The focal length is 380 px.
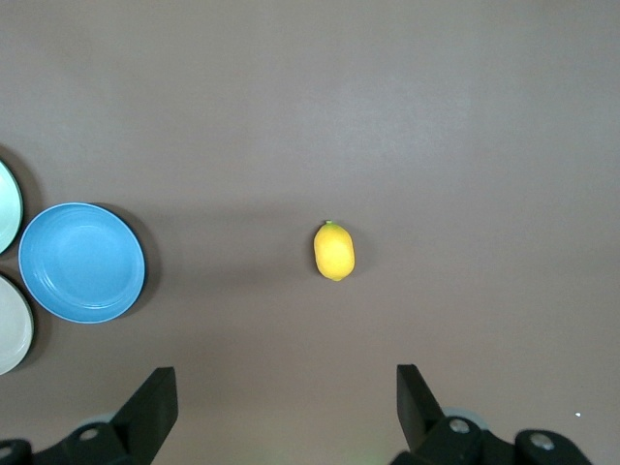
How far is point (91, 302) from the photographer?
60.9cm

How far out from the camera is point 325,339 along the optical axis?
63.4 centimetres

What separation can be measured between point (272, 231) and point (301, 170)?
0.107m

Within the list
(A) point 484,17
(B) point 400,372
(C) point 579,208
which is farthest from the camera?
(C) point 579,208

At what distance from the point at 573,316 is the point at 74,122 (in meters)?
0.867

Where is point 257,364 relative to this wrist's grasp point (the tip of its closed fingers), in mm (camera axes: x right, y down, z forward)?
(-84, 165, 479)

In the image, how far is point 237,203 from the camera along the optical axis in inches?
23.38

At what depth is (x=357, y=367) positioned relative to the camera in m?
0.644

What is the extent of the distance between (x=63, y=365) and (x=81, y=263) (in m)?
0.196

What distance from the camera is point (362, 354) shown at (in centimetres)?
63.9

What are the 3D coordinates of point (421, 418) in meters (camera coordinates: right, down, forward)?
(0.034, 0.057, 0.114)

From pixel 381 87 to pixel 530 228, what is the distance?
327 millimetres

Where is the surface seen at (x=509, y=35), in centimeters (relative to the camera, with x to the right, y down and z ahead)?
(29.1, -29.4, 54.9)

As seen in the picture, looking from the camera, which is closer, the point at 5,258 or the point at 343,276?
the point at 343,276

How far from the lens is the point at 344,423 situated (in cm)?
66.3

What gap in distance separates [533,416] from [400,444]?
0.789 ft

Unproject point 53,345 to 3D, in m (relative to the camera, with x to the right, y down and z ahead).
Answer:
(-0.443, 0.191, 0.636)

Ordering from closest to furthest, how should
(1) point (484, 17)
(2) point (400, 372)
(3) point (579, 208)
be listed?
(2) point (400, 372) < (1) point (484, 17) < (3) point (579, 208)

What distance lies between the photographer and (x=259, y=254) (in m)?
0.608

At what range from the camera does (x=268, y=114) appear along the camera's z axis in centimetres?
57.0

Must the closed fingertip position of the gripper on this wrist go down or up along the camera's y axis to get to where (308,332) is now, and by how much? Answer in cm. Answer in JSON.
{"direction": "down", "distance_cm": 10.7}

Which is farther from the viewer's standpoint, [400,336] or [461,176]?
[400,336]

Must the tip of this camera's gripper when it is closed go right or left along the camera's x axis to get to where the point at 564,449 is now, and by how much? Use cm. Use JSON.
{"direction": "right", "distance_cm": 7.3}

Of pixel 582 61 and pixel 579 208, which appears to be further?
pixel 579 208

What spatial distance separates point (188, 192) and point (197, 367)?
0.987ft

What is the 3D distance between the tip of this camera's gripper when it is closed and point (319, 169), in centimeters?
45.1

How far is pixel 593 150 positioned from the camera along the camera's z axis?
578 mm
